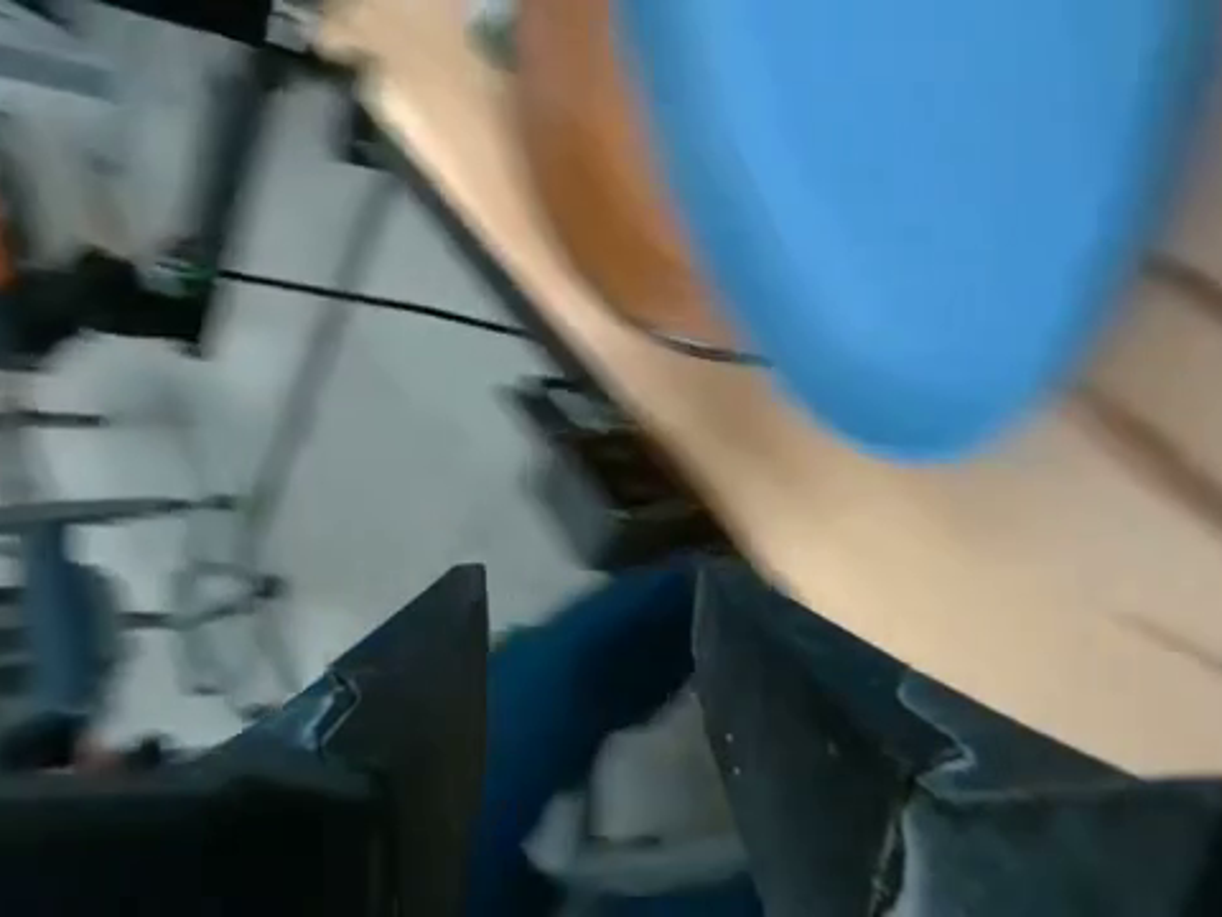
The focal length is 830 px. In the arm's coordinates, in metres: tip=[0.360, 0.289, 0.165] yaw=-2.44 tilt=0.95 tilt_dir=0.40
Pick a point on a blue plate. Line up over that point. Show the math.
Blue plate: at (920, 149)
Where the gripper would land: (1085, 485)
Offset right in the image ≈ -0.028 m
Offset up in the image ≈ 0.081 m
Image right, in the arm's axes = (cos(yaw), sin(yaw)) = (cos(-2.44), sin(-2.44)) = (-0.764, -0.645)
Image up, in the arm's axes = (-sin(yaw), cos(yaw)) = (0.645, -0.764)
Move = offset right × image right + offset up × image up = -0.028 × (-0.764, -0.645) + 0.081 × (0.645, -0.764) = (0.074, -0.044) m
New position = tip + move = (0.360, 0.289) + (0.074, -0.044) = (0.434, 0.245) m
Distance to move = √(0.074² + (-0.044)²) = 0.086 m
Already lined up (within 0.02 m)? 0.086 ≥ 0.02, so no
